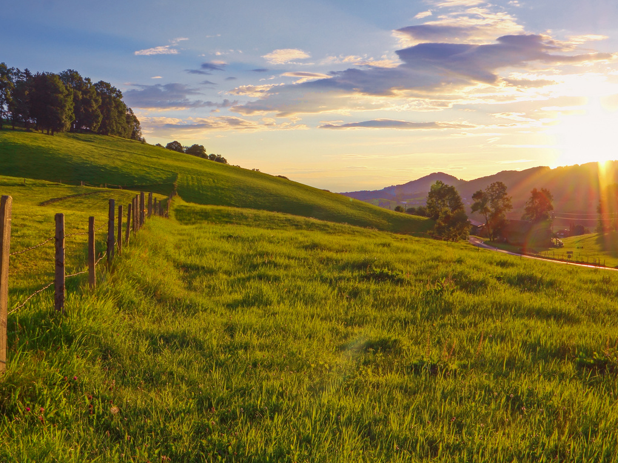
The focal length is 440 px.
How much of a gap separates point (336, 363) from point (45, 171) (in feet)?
216

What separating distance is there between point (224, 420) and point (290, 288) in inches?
250

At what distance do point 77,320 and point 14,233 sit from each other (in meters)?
14.2

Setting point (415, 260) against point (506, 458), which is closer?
point (506, 458)

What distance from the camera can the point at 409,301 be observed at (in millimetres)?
10505

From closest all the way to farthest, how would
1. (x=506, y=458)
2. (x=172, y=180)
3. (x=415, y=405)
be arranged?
(x=506, y=458), (x=415, y=405), (x=172, y=180)

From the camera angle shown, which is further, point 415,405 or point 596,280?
point 596,280

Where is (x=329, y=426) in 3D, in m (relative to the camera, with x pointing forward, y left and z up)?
(4.82, -0.19, -2.10)

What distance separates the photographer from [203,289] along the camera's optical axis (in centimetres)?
1065

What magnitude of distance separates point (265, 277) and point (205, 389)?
695 centimetres

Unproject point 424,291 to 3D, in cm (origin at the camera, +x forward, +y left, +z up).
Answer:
(1145, -285, -151)

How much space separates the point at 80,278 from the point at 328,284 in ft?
20.2

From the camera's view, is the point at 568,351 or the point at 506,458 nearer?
the point at 506,458

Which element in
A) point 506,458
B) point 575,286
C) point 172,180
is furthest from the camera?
point 172,180

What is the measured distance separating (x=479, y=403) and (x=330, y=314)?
392cm

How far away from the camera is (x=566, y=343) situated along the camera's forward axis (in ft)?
26.5

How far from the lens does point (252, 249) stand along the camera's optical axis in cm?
1723

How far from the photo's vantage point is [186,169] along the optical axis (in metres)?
74.6

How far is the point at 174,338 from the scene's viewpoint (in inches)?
277

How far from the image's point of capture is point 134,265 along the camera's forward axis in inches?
424

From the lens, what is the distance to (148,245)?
1460 centimetres

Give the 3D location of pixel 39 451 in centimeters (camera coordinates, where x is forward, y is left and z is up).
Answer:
(369, 238, -193)

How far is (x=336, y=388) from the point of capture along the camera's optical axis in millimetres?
5825
